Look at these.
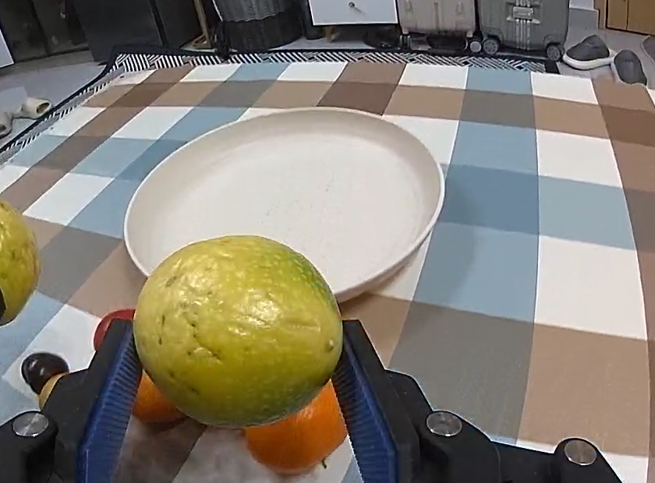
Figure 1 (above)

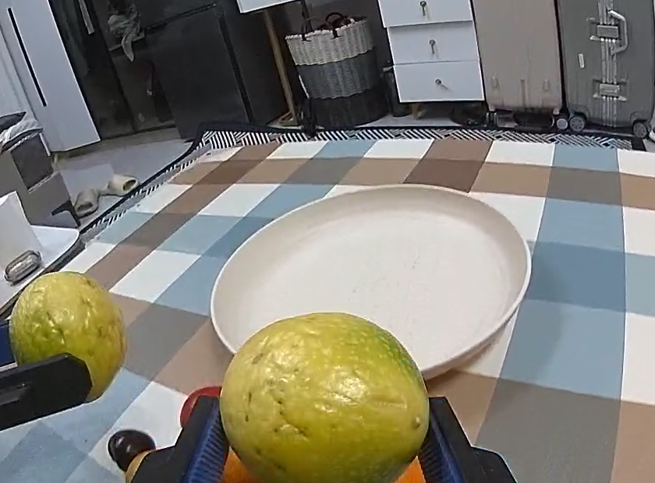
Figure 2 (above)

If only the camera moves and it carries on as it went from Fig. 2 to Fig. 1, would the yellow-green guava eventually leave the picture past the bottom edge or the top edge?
The top edge
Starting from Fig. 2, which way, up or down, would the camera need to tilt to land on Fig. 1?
Down
